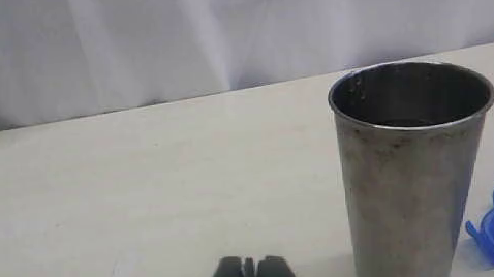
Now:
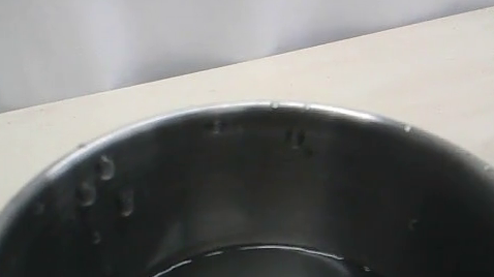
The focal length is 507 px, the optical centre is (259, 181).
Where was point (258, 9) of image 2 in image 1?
[452, 10]
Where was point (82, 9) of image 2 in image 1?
[327, 16]
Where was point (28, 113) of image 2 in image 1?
[288, 81]
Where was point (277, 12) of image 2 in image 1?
[467, 12]
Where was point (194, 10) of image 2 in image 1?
[402, 13]
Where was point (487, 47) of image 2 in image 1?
out of view
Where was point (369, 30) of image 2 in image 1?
out of view
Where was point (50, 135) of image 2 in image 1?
[301, 95]
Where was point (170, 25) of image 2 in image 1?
[383, 24]
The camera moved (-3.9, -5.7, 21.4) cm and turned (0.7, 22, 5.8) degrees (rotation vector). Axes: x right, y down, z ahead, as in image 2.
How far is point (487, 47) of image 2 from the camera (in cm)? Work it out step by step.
In image 1: out of view, so can't triangulate
Estimated depth ≈ 53.5 cm
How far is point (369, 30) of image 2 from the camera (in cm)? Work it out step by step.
In image 1: out of view, so can't triangulate
Estimated depth ≈ 57.5 cm
